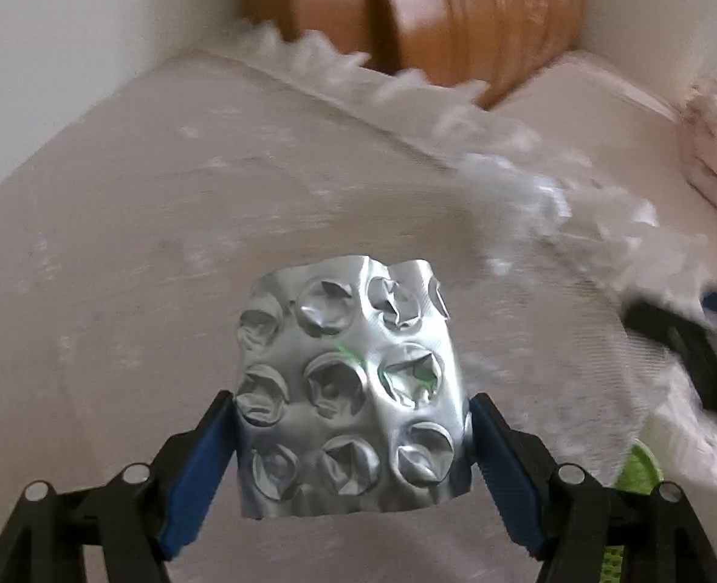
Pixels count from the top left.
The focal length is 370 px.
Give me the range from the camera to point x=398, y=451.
0.090 m
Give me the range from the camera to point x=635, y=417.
0.168 m
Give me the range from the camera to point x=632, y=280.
0.203 m
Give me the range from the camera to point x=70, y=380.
0.176 m
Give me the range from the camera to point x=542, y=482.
0.067 m
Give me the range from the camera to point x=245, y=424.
0.098 m
